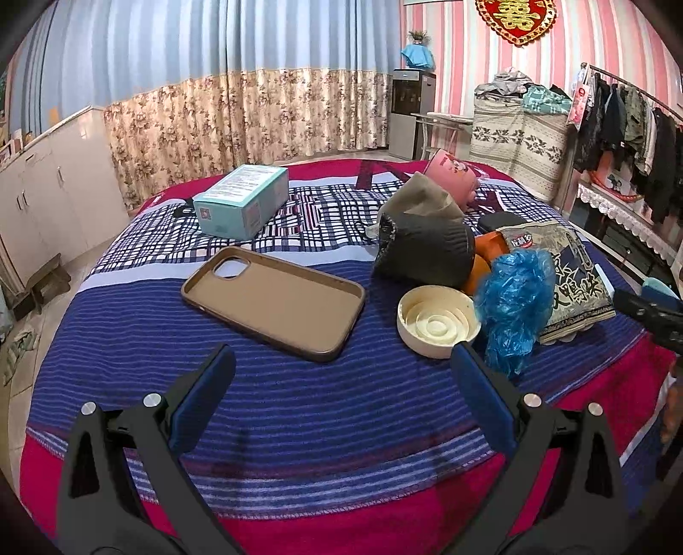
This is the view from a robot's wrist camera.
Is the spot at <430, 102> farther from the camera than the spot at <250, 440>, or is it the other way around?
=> The spot at <430, 102>.
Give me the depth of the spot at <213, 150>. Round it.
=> About 1.9 metres.
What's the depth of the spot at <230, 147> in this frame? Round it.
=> About 1.9 metres.
